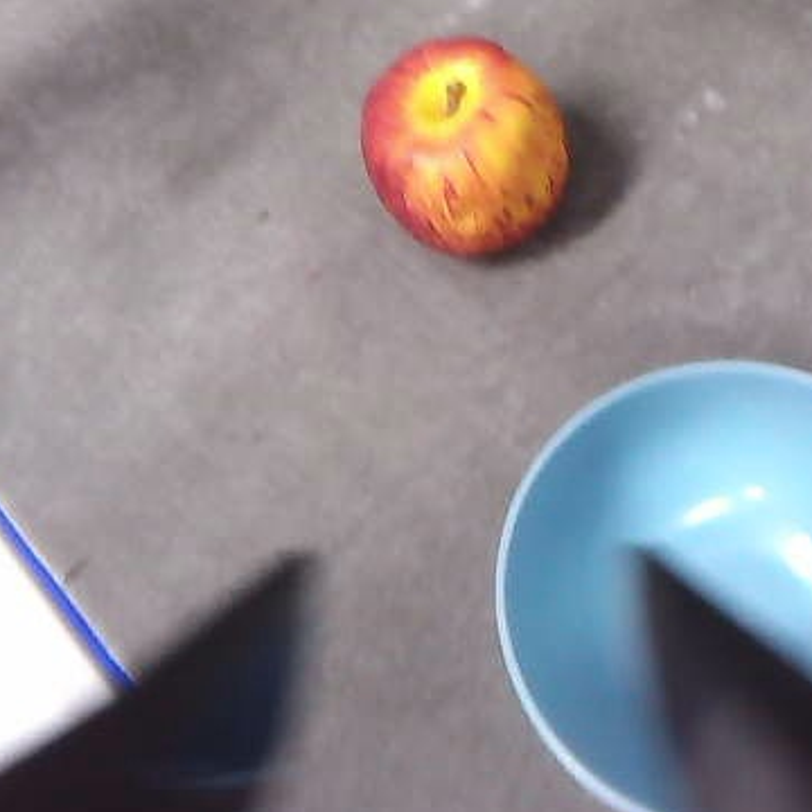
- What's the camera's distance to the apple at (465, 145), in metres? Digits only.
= 0.343
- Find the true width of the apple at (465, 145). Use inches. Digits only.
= 3.1
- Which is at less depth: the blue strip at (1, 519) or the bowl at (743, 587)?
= bowl
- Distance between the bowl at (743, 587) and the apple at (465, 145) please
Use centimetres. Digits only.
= 16.7
